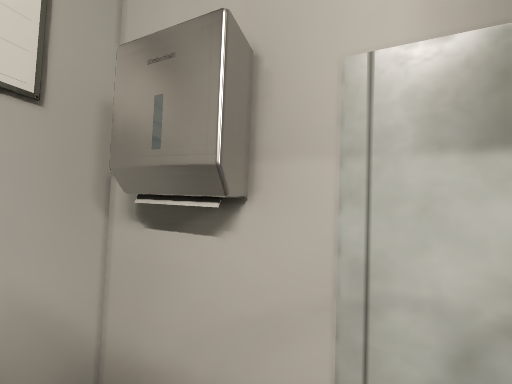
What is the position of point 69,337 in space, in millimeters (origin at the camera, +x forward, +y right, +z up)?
(553, -499, -389)

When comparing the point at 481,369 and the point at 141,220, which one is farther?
the point at 141,220

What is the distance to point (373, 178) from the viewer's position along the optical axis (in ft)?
1.22

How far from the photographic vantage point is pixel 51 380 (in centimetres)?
52.0

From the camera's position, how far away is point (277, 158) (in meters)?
0.44

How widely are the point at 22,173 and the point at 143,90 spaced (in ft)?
1.12

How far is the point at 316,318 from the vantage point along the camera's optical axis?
1.306 feet

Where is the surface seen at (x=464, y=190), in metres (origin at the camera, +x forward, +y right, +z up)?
(0.324, 0.326, 0.002)

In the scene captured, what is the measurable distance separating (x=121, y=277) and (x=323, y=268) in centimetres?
57.2

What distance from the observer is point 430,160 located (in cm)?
34.2

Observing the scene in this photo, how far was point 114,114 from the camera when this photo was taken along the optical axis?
45.3 centimetres

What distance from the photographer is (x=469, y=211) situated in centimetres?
32.0

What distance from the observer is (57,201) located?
524 millimetres

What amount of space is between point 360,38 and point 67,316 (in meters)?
0.95

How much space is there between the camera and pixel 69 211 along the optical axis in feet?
1.79

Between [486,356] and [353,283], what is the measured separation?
0.19 meters

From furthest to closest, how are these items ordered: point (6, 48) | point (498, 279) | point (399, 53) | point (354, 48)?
1. point (6, 48)
2. point (354, 48)
3. point (399, 53)
4. point (498, 279)

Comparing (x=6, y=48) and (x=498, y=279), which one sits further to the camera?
(x=6, y=48)

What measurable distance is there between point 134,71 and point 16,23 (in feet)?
0.92

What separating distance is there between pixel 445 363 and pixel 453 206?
0.24 meters

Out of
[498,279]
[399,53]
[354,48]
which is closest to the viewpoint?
[498,279]

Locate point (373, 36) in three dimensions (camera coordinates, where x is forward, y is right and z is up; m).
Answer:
(0.385, 0.219, 0.289)
